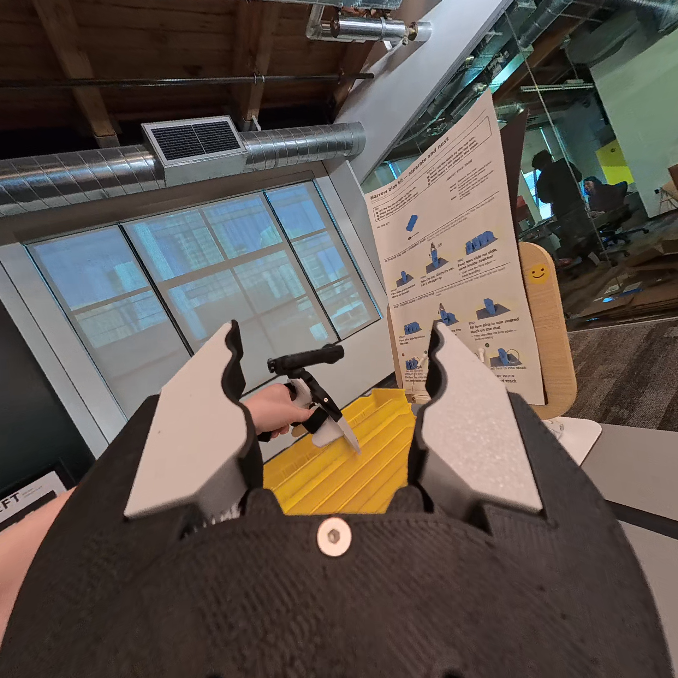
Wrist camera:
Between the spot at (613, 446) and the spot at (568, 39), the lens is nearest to the spot at (613, 446).
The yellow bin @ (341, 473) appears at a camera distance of 0.43 m.
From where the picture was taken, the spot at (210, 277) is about 3.06 m away.
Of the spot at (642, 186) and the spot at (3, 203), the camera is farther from the spot at (642, 186).
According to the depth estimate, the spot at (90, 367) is 2.47 m from the camera.
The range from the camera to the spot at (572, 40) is 4.29 m.
